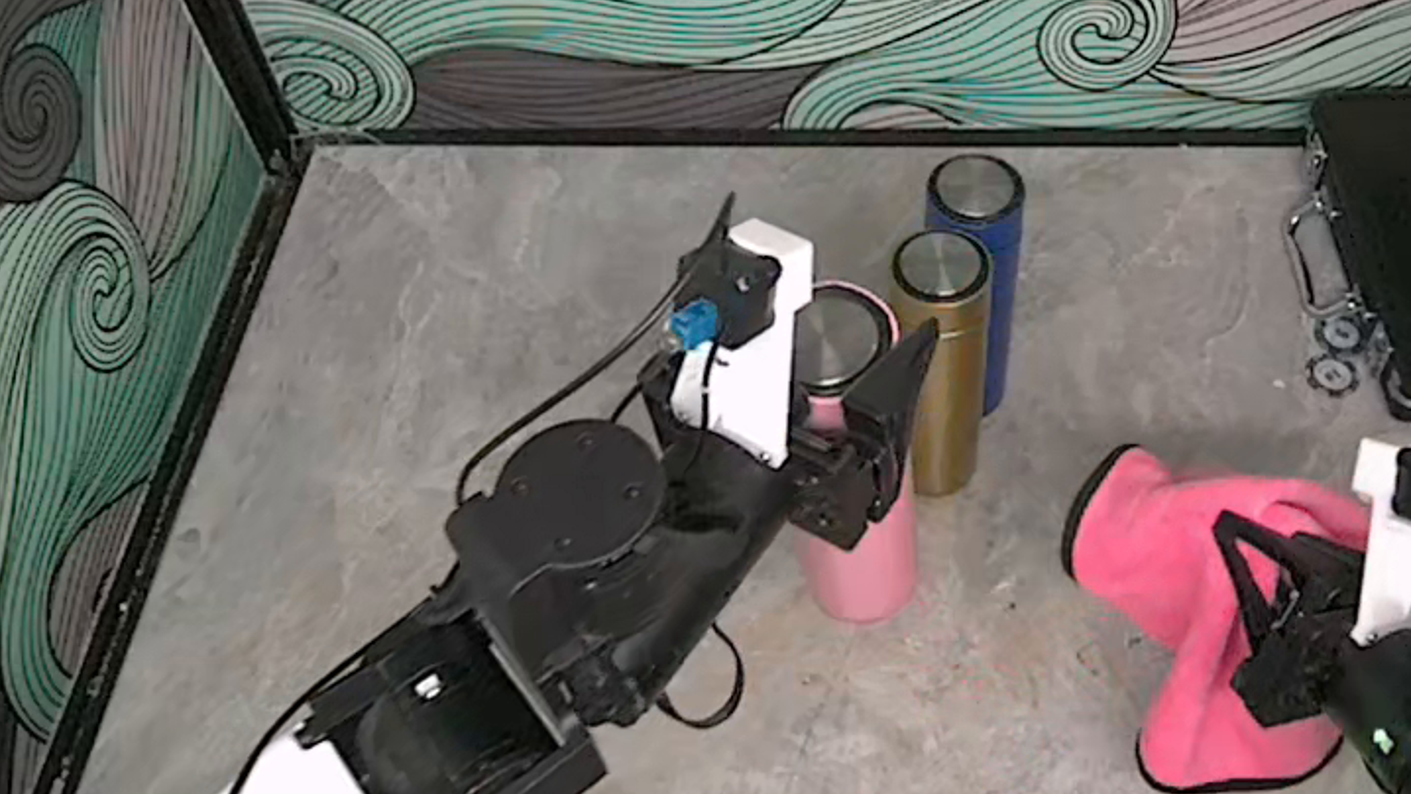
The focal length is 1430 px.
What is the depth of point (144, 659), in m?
0.93
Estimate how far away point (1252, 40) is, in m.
1.21
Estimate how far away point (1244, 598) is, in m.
0.71
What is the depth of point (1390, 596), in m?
0.64
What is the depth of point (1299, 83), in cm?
124.4
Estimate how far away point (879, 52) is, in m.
1.20
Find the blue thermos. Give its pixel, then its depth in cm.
(979, 195), 90.2 cm
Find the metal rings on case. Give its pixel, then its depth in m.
(1351, 348), 1.092 m
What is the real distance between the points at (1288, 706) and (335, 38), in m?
0.94
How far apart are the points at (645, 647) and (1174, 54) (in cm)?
83.6
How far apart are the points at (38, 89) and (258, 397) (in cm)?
26.8
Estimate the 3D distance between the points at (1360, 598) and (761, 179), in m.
0.70
